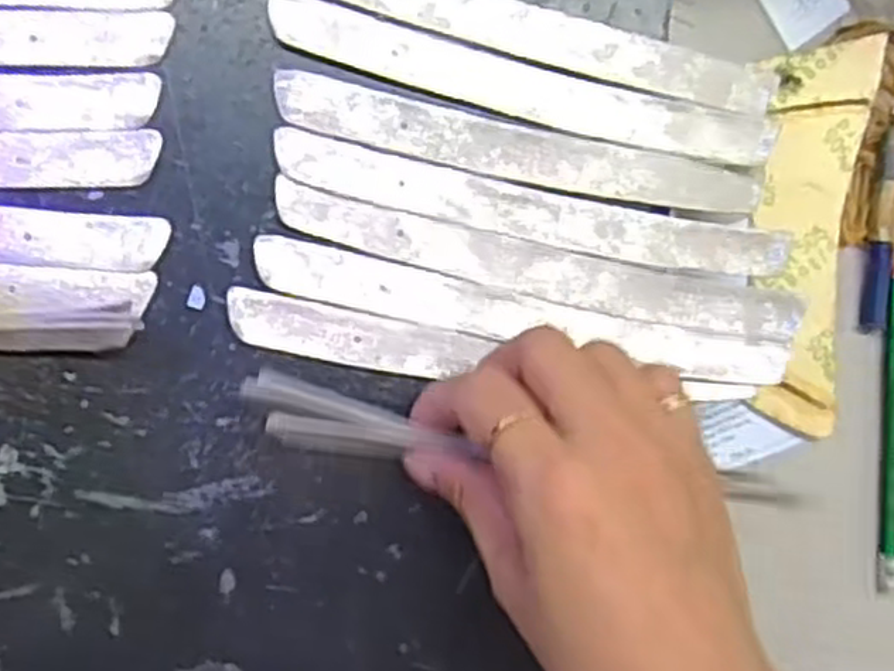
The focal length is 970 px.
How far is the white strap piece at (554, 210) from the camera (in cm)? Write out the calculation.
Edges: (274, 155), (781, 267)
True size ≈ 18.2 cm
Size in pixels = √((781 − 274)² + (267 − 155)²) = 519 px
Distance from the camera = focal length × true size ÷ size in pixels = 970 × 18.2 ÷ 519 = 34.0 cm
